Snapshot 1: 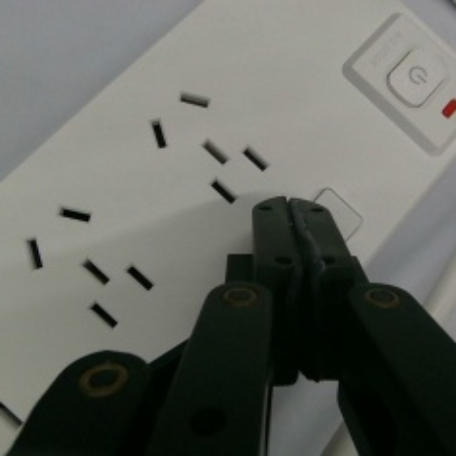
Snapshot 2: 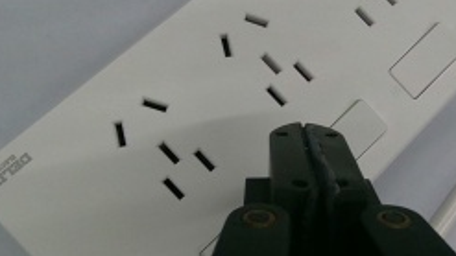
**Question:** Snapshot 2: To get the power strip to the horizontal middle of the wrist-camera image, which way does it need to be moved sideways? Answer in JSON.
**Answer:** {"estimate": "left"}

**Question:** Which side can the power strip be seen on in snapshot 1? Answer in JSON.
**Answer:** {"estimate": "right"}

